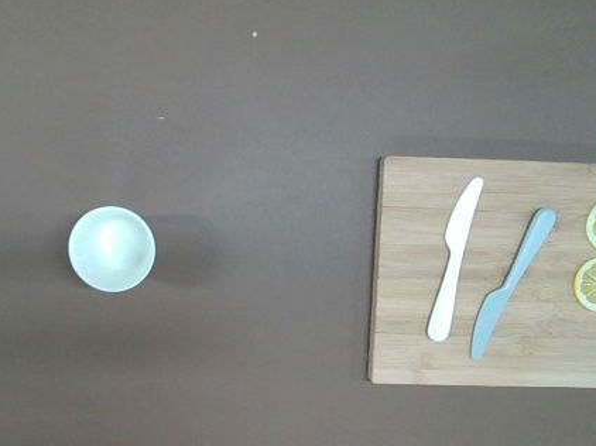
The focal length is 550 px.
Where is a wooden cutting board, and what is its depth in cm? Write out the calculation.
Pixel: (550, 342)
Opposite edges: (522, 386), (527, 163)
Size in pixels = sqrt((527 - 522)**2 + (386 - 163)**2) = 223 px
True size ~ 23.7 cm
Distance = focal length * true size / size in pixels = 550 * 23.7 / 223 = 58.5 cm
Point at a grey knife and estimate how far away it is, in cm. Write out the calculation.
Pixel: (543, 222)
Opposite edges: (470, 351), (548, 207)
Size in pixels = sqrt((548 - 470)**2 + (351 - 207)**2) = 164 px
True size ~ 16.9 cm
Distance = focal length * true size / size in pixels = 550 * 16.9 / 164 = 56.7 cm
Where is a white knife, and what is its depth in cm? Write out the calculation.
Pixel: (461, 216)
Opposite edges: (434, 340), (470, 181)
Size in pixels = sqrt((470 - 434)**2 + (340 - 181)**2) = 163 px
True size ~ 16.9 cm
Distance = focal length * true size / size in pixels = 550 * 16.9 / 163 = 57.0 cm
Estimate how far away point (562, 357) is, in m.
0.581
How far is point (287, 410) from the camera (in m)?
0.587
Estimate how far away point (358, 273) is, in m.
0.576
